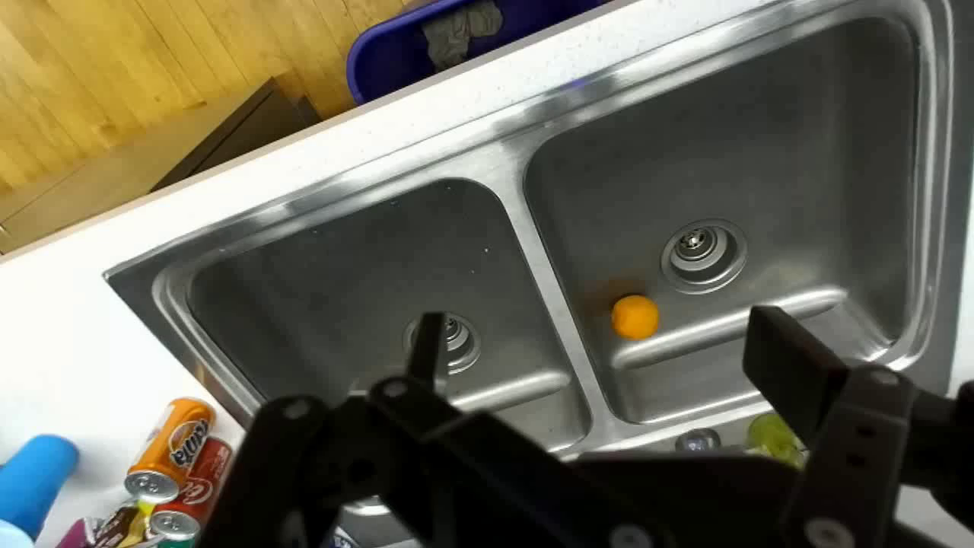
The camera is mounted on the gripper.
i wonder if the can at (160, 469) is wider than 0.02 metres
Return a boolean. true
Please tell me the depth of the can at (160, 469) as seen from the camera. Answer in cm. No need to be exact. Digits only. 58
